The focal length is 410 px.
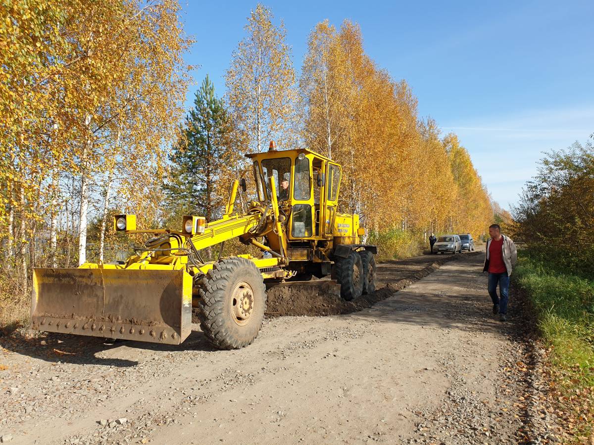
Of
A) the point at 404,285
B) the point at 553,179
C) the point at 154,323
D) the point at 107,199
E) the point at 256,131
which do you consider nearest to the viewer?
the point at 154,323

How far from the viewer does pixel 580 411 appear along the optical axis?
12.0 feet

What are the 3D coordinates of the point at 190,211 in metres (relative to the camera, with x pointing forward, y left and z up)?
(20.22, 5.28, 0.55)

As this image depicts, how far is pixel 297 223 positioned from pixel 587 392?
552 centimetres

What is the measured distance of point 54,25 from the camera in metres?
6.60

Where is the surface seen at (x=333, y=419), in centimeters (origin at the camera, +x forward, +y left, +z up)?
(349, -31, -169)

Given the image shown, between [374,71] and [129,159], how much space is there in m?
19.2

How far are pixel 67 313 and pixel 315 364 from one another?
11.1ft

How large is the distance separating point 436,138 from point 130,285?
4025 centimetres

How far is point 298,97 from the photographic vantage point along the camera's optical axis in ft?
60.4

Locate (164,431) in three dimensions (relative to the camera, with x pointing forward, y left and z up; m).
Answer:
(3.30, 1.08, -1.70)

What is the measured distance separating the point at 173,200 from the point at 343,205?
9100mm

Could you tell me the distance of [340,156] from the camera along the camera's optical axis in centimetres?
2147

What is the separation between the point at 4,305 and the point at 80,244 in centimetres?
228

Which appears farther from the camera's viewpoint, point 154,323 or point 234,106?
point 234,106

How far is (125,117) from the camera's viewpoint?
980 centimetres

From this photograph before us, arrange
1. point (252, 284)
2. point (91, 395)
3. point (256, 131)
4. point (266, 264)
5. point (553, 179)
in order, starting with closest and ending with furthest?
point (91, 395), point (252, 284), point (266, 264), point (553, 179), point (256, 131)

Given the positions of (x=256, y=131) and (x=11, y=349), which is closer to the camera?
(x=11, y=349)

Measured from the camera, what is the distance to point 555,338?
5.54 meters

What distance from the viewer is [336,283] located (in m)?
8.70

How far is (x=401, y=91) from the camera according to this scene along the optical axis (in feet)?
111

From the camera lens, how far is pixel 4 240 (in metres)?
7.27
